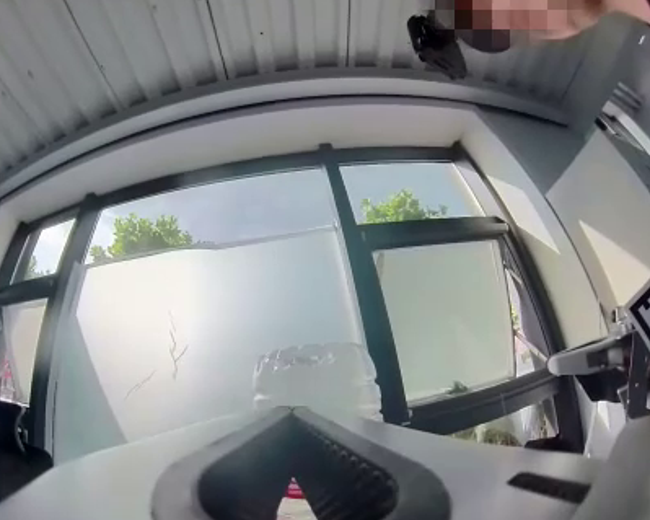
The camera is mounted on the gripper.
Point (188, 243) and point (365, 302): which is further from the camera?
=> point (188, 243)
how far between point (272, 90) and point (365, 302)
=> ~47.8 inches
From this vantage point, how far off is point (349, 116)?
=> ~52.6 inches
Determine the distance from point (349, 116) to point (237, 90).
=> ~25.0 inches
